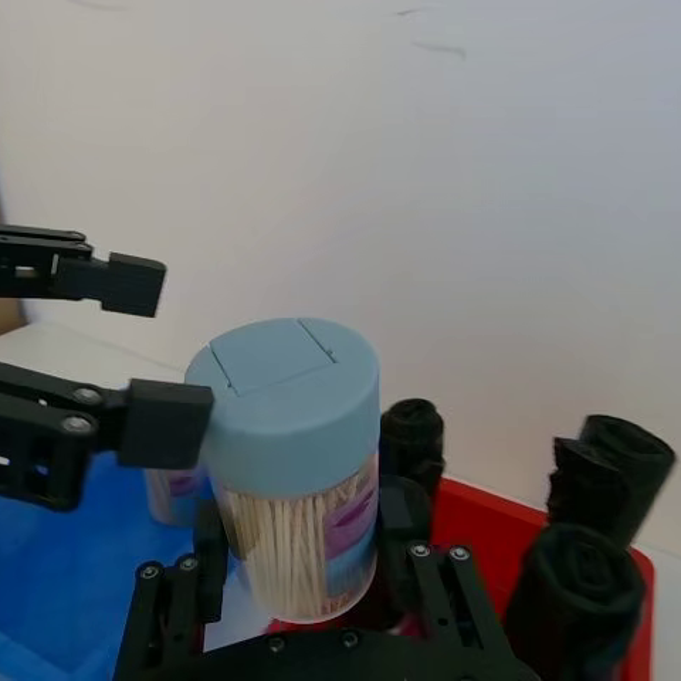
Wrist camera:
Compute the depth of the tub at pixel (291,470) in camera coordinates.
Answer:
~123 mm
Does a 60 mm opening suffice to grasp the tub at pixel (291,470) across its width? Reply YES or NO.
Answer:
YES
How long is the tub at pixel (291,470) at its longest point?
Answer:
~83 mm
